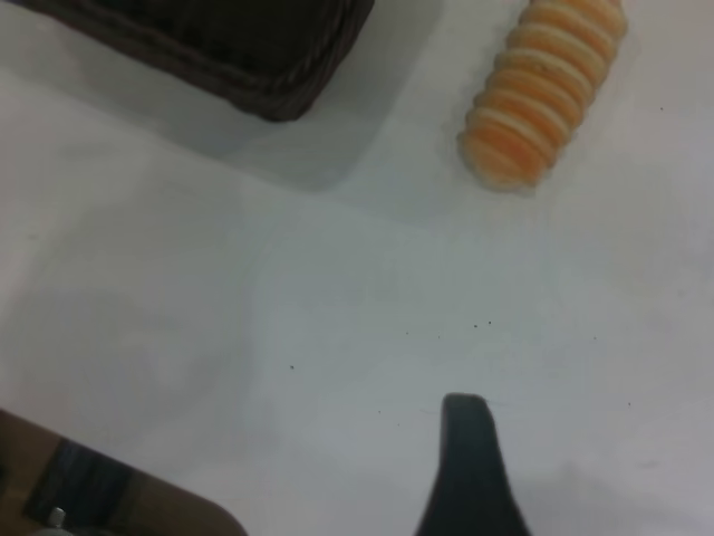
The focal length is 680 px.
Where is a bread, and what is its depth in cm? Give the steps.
Position in the image: (543, 89)
Opposite edges: (495, 62), (587, 110)
Size in pixels = √((587 - 495)² + (110 - 62)²) = 104 px
Physical size ≈ 6.3 cm
Distance = focal length · physical size / size in pixels = 680 · 6.3 / 104 = 41.2 cm
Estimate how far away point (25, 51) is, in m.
0.49
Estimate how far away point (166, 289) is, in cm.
42.7
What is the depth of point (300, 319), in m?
0.41
